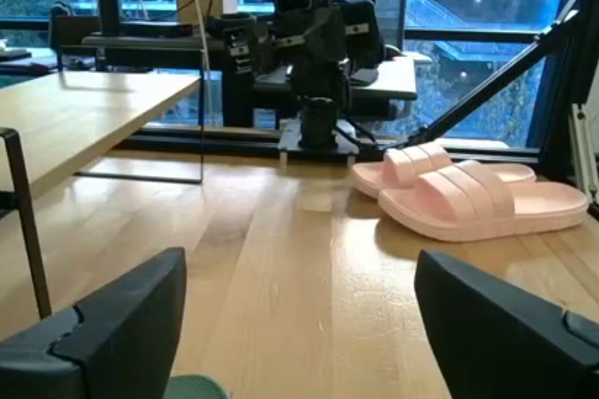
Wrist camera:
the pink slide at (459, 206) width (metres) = 0.09
